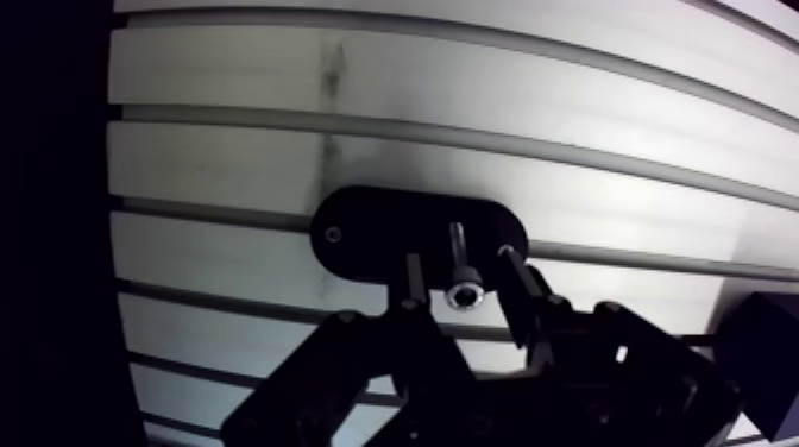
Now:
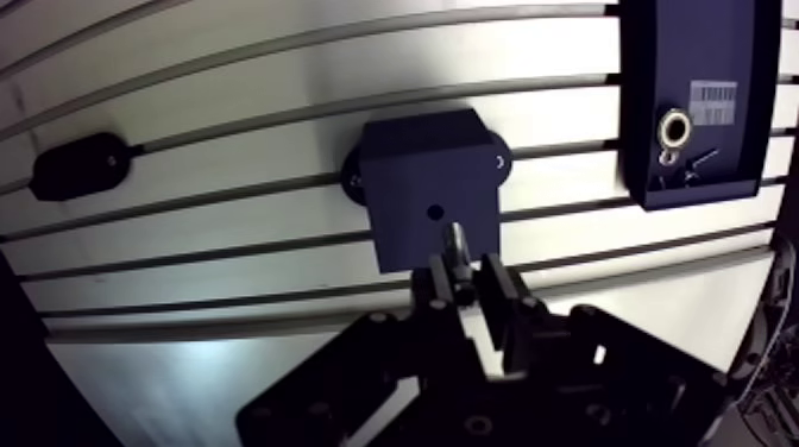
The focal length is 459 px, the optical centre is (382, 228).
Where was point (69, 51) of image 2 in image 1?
[490, 52]
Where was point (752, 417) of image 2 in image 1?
out of view
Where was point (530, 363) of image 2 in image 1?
on the gripper
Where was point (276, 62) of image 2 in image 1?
[728, 206]
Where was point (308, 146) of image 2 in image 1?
[709, 303]
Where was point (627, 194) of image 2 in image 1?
out of view
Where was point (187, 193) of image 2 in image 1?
hidden
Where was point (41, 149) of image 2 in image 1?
[334, 176]
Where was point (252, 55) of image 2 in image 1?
[705, 186]
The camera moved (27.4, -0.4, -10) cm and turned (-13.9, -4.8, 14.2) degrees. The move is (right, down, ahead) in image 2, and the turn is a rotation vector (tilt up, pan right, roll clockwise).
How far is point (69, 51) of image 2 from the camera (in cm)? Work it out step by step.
In image 1: (490, 52)
Lens distortion: too large to triangulate
Depth by eye: about 26.6 cm
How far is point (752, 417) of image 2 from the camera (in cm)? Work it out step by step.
In image 1: out of view, so can't triangulate
Depth by eye: about 168.5 cm
